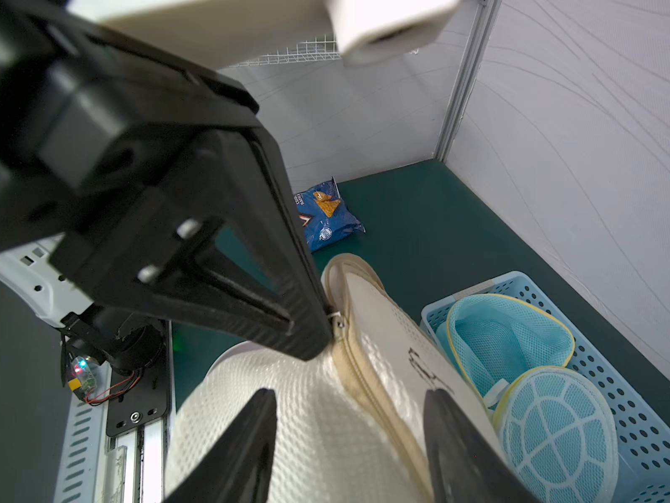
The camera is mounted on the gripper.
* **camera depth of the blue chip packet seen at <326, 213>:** 60 cm
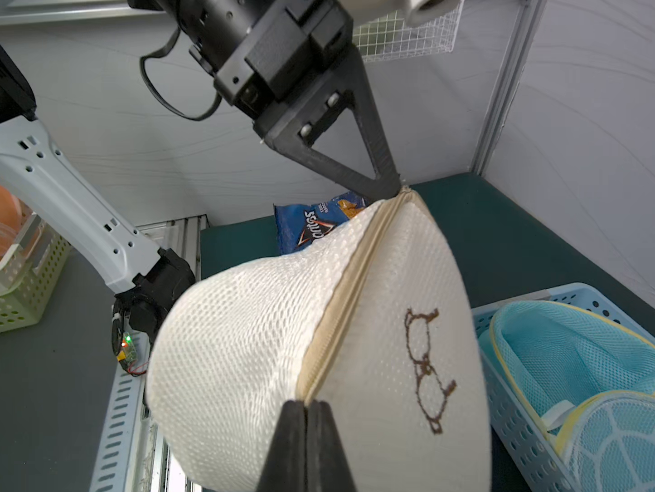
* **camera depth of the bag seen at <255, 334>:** 12 cm
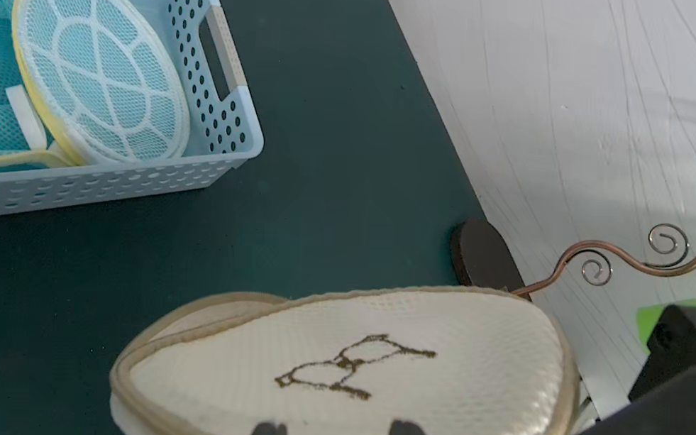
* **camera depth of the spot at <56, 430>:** 32 cm
